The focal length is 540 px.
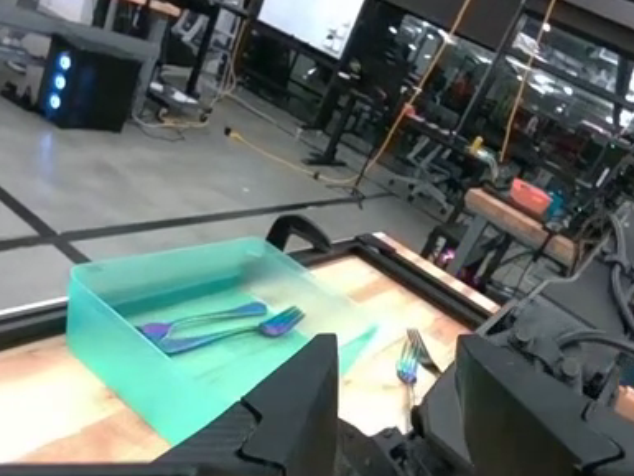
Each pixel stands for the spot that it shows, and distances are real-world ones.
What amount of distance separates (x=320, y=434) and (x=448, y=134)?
12.712 ft

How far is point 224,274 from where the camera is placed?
0.589 metres

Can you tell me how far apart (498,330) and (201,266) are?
32.7 cm

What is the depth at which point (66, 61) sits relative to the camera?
302.7 cm

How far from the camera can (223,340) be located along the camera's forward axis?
0.519 meters

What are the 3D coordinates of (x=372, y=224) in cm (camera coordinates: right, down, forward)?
(38.9, -8.7, 366.0)

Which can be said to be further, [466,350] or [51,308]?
[51,308]

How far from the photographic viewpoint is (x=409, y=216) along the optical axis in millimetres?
4169

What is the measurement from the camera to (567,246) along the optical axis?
1.817 m

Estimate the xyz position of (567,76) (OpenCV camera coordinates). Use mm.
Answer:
(1787, -1150, 3744)

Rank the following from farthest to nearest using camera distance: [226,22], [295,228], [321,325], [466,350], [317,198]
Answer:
[226,22] → [317,198] → [295,228] → [321,325] → [466,350]

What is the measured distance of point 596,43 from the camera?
144.26 inches

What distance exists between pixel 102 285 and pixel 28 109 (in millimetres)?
3227

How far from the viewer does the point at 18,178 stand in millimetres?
2412

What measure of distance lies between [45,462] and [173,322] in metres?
0.189

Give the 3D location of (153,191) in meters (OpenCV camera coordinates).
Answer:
(-0.838, -0.235, 2.825)

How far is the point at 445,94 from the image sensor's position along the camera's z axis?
156.91 inches

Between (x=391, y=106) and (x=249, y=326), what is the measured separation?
3.628 meters

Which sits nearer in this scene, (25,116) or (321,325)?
(321,325)

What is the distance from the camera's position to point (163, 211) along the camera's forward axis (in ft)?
8.725

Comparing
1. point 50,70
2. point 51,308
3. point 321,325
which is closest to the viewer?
point 51,308

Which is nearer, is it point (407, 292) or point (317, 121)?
point (407, 292)

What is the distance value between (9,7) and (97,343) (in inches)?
124.76
